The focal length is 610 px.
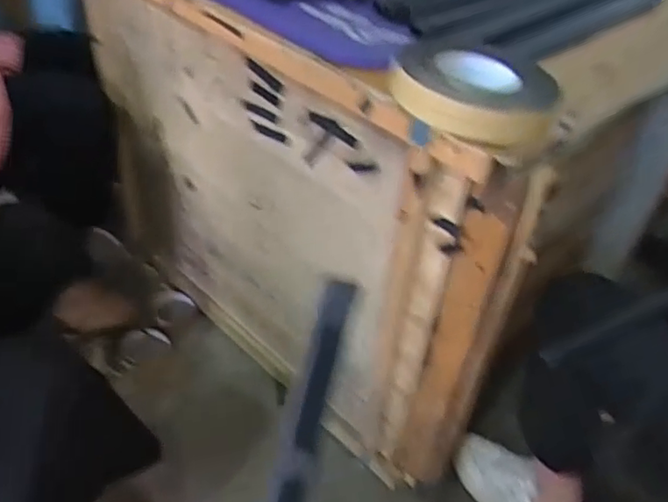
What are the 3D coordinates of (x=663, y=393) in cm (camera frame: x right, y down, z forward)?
(40.3, 17.4, 74.6)

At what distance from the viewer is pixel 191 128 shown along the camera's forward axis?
995 mm

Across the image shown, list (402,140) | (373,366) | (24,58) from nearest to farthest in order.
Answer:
(402,140) → (373,366) → (24,58)

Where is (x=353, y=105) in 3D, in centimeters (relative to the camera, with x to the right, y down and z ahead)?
(2.2, -15.9, 66.9)

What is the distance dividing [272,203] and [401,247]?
26.0 cm

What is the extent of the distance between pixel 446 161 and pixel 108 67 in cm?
74.1

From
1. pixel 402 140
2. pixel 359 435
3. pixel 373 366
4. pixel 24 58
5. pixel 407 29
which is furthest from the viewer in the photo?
pixel 24 58

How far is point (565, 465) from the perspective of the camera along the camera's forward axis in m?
0.952

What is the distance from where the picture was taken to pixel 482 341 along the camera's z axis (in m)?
0.745

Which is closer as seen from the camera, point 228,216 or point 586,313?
point 586,313

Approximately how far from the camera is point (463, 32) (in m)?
0.734

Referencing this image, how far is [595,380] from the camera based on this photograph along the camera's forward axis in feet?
2.846

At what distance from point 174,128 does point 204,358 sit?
0.453 metres

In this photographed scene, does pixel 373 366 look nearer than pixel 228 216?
Yes

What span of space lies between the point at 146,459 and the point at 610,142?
2.917 ft

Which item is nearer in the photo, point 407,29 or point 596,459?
point 407,29

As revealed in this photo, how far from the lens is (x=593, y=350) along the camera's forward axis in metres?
0.870

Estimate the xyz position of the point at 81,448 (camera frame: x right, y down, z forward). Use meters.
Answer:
(-0.253, 0.198, 0.611)

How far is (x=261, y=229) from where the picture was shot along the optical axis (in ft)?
3.132

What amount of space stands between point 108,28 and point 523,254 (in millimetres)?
814

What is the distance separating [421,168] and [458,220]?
69 millimetres

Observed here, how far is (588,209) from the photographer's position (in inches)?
44.90

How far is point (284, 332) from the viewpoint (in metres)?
1.016
